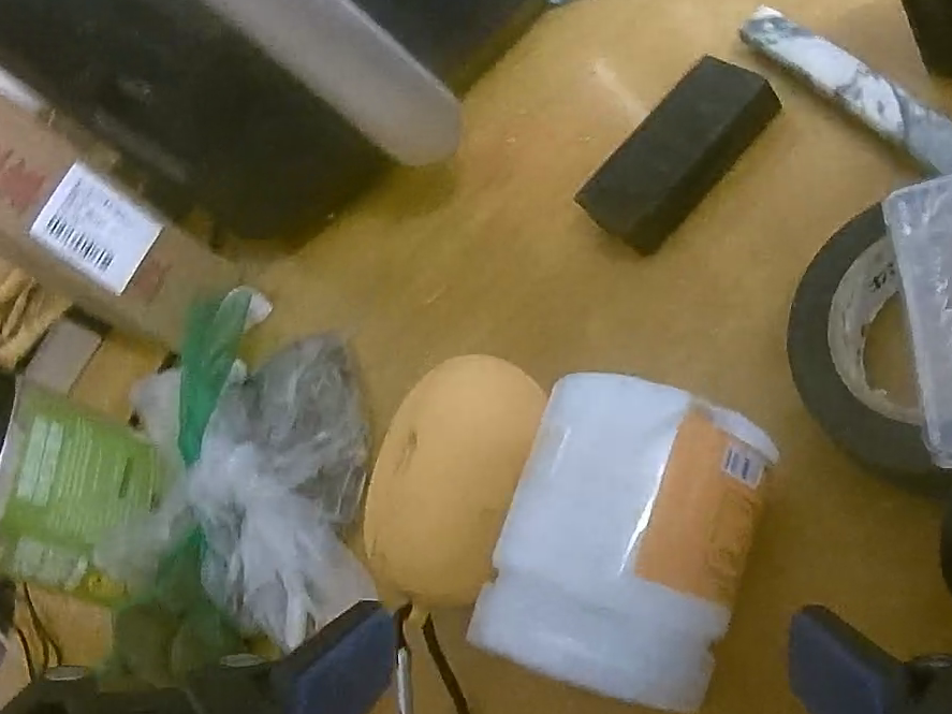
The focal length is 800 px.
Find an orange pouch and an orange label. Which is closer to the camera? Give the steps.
Orange pouch: pixel (444, 477), depth ≈ 20.3 cm
Orange label: pixel (703, 512), depth ≈ 15.6 cm
Depths: 15.6 < 20.3
Closer to the camera: orange label
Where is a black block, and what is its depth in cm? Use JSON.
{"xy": [680, 155], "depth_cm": 23.4}
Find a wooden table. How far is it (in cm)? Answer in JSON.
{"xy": [493, 278], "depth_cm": 28.5}
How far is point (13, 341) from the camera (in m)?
0.505
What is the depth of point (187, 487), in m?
0.290
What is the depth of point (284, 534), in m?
0.271
